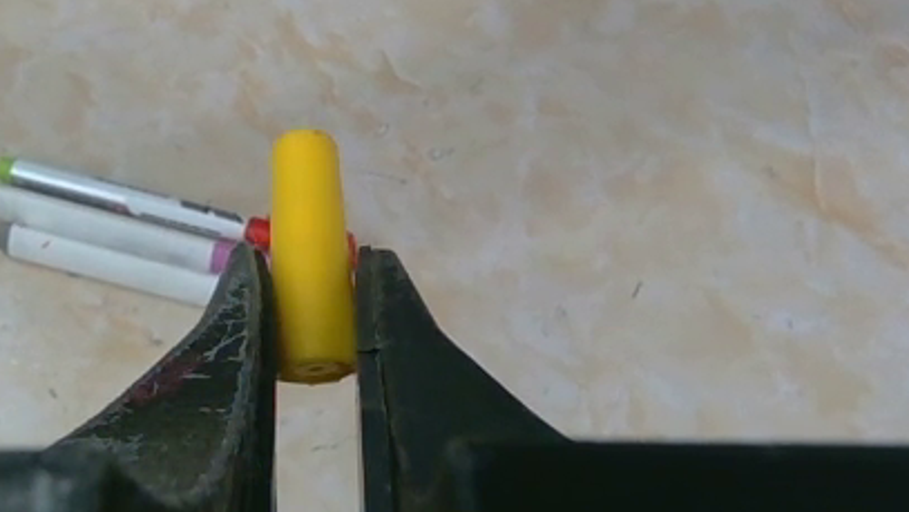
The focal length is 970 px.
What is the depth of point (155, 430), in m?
0.080
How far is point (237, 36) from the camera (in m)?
0.416
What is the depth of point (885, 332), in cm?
35.1
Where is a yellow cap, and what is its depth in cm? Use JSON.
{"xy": [311, 276], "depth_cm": 13.1}
